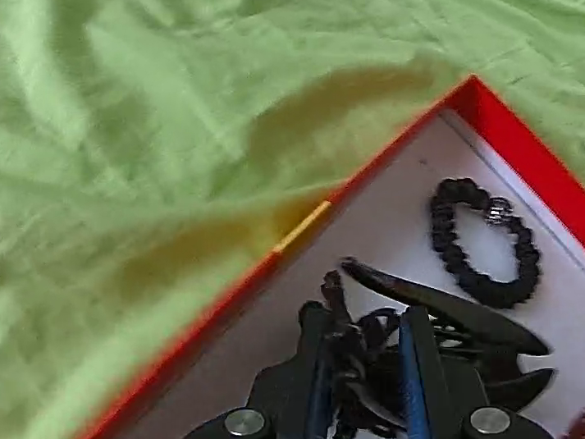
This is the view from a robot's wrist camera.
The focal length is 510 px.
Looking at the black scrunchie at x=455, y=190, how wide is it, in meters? ~0.062m.
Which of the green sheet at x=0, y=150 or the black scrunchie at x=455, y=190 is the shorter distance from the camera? The green sheet.
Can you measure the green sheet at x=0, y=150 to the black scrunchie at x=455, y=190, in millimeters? ~176mm.
